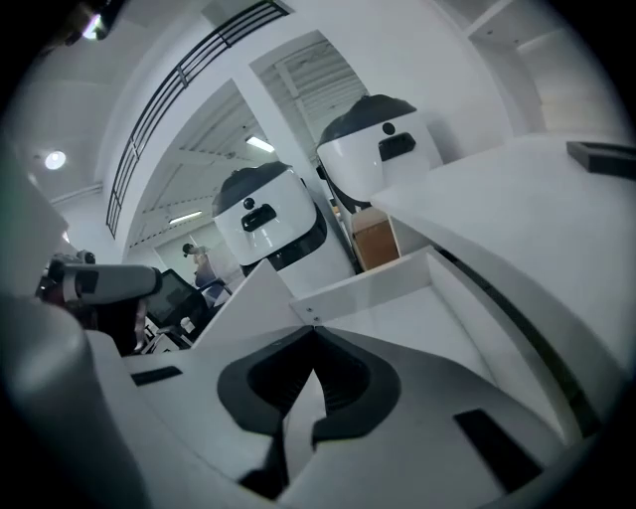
is the camera less than 79 inches away from the point at [199, 214]
Format: JSON
Answer: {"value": false}
Give the depth of the point at [178, 246] relative to the camera. In inches, please. Format: JSON
Answer: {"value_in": 179.5}
At what distance from the camera does the point at [444, 305] appear in inches? Format: JSON
Answer: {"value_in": 7.8}
Checking: how far is the point at [197, 281] from my camera right now in inches? Format: JSON
Answer: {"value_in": 62.4}
